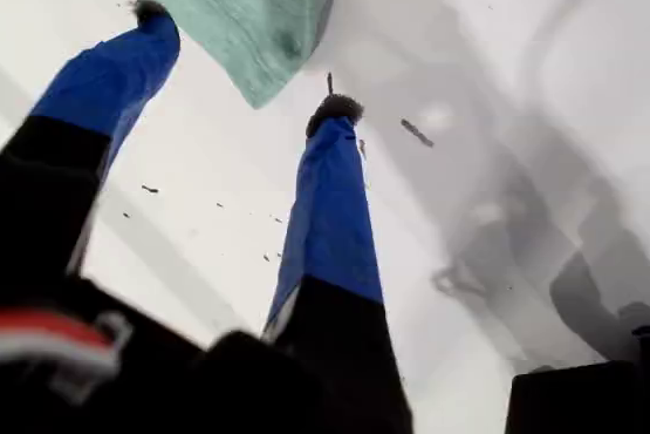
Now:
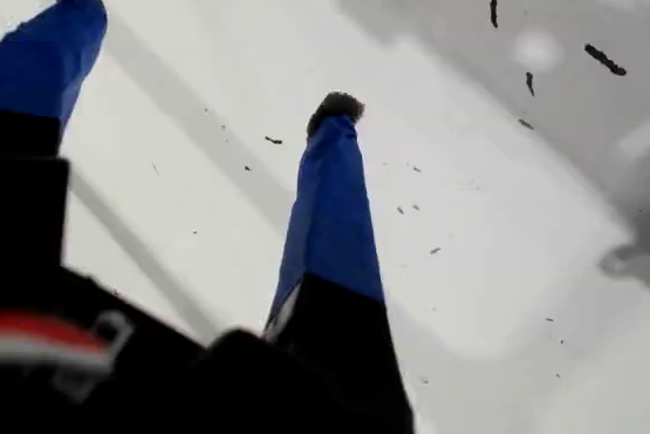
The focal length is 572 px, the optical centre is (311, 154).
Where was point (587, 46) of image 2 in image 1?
[402, 120]
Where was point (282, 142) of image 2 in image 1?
[155, 189]
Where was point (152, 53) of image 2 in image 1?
[26, 101]
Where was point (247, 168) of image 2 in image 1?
[125, 212]
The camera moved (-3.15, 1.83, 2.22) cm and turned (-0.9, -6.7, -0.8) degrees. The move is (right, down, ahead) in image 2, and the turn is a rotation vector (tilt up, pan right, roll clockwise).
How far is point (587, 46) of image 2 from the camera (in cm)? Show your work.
In image 1: (402, 120)
Lens distortion: small
With the camera's turn undone = (402, 120) rotated by (0.9, 6.7, 0.8) degrees = (473, 112)
Shift in x = 473 − 587 = -114 px
Pixels from centre = 473 − 311 = 162 px
Depth = (focal length × move right − pixels from centre × move ahead) ÷ shift = (572 × (-3.15) − 162 × 2.22) ÷ (-114) = (-1801.8 − 359.64) ÷ (-114) = -2161.44 ÷ (-114) = 19.0 cm
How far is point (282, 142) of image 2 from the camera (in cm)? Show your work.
In image 1: (155, 189)
Lens distortion: small
With the camera's turn undone = (155, 189) rotated by (0.9, 6.7, 0.8) degrees = (225, 178)
Shift in x = 225 − 282 = -57 px
Pixels from centre = 225 − 311 = -86 px
Depth = (focal length × move right − pixels from centre × move ahead) ÷ shift = (572 × (-3.15) − (-86) × 2.22) ÷ (-57) = (-1801.8 − (-190.92)) ÷ (-57) = -1610.88 ÷ (-57) = 28.3 cm
